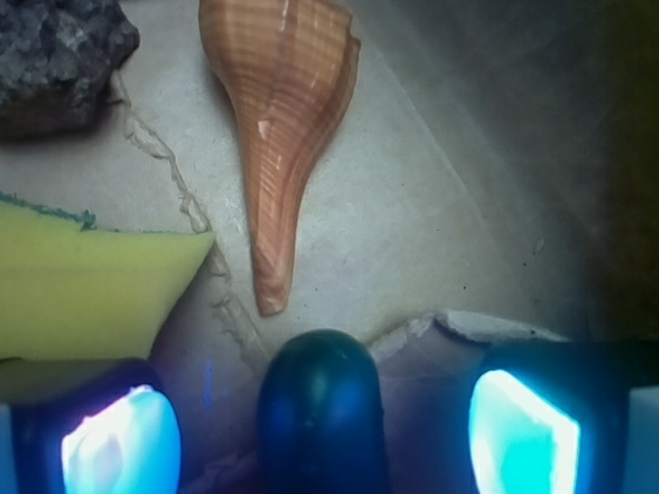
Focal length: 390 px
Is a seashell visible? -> Yes
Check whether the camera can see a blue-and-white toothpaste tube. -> No
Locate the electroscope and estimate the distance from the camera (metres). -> I can't tell, because I don't see any electroscope.
